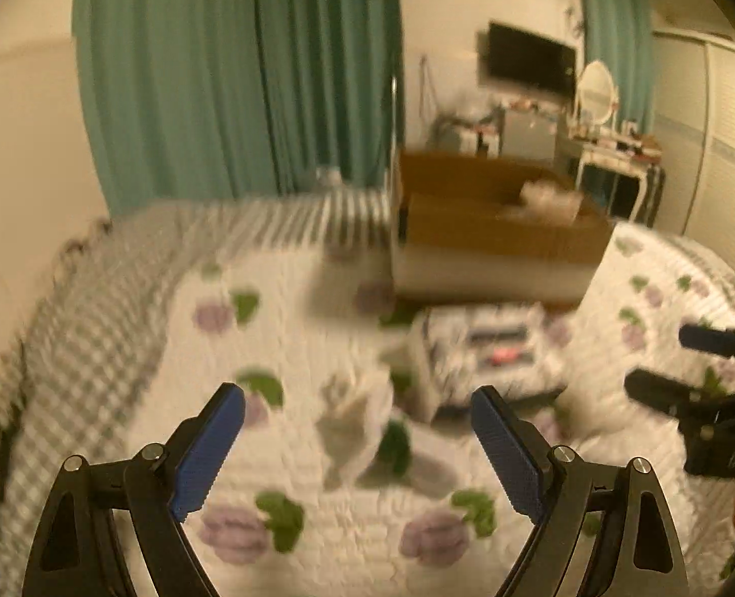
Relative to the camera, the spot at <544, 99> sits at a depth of 1.53 m.
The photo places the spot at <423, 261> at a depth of 0.23 m.
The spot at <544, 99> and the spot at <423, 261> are 2.18 m apart.
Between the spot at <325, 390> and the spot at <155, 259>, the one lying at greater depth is the spot at <155, 259>.
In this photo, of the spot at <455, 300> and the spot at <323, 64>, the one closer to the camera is the spot at <455, 300>.
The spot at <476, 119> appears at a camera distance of 1.44 m.
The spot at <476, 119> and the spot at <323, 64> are 0.96 m apart.
